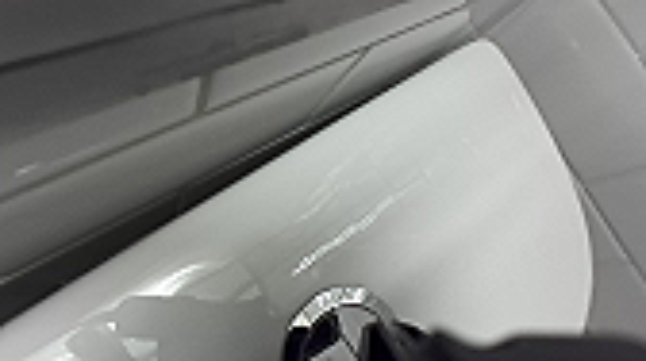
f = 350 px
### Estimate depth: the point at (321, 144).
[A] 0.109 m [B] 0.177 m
B

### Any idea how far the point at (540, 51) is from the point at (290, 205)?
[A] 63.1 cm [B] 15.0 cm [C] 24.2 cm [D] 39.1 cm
C

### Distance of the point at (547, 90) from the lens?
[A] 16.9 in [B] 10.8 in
B

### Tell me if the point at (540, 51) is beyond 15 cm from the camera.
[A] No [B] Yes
B

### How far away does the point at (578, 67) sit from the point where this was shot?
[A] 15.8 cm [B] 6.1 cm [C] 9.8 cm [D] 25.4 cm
D

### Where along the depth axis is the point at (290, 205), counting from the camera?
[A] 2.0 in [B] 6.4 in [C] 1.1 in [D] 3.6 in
B

